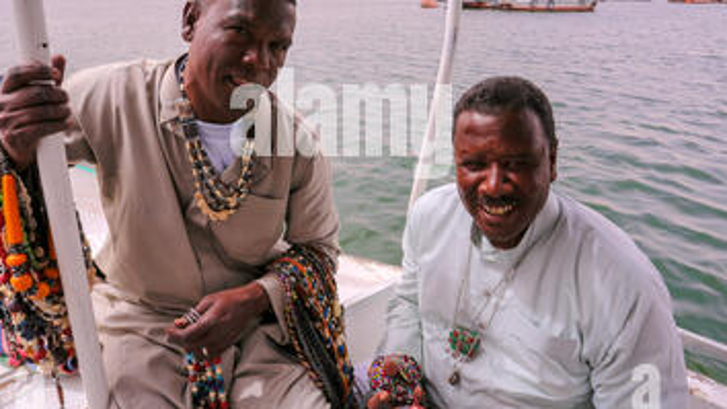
Operator: I'd like the distance from the camera to the colorful beaded necklace at column 202, row 167. (Unit: metres)
Robot: 0.897 m
Operator: Is the man in white galabeya at column 530, row 292 less than 1.6 m away from where the picture was taken? (Y/N)
Robot: Y
Operator: Pixel column 19, row 225 and pixel column 313, row 373: which one is nearer to the camera?
Robot: Pixel column 19, row 225
Operator: From the camera, how far is pixel column 169, row 360 (metres)?
Robot: 0.896 m
Operator: Camera-to-pixel column 483, row 323 range (metres)?
Robot: 0.914 m
Operator: What's the length of the vector from the colorful beaded necklace at column 202, row 167 to the man in white galabeya at column 530, row 292 (metres)?
Robot: 0.520 m
